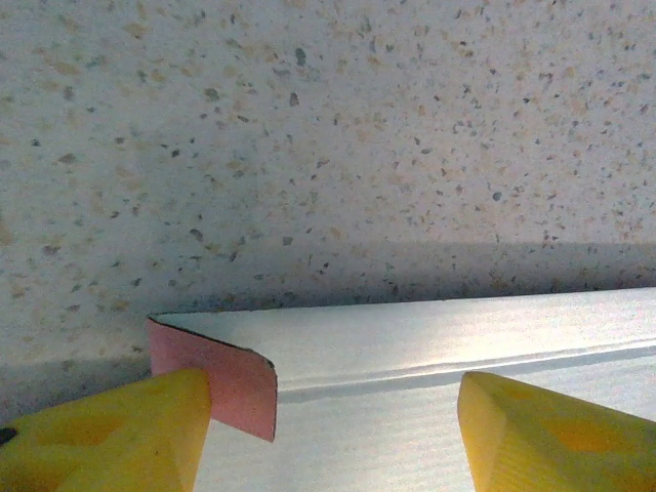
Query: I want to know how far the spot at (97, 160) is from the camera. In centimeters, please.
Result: approx. 10 cm
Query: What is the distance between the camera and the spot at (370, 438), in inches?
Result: approx. 5 in
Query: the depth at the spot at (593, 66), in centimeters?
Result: approx. 14 cm
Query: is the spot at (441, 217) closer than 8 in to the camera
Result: yes
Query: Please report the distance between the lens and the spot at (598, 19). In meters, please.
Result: approx. 0.14 m
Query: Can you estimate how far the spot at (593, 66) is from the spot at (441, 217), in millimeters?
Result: approx. 80 mm
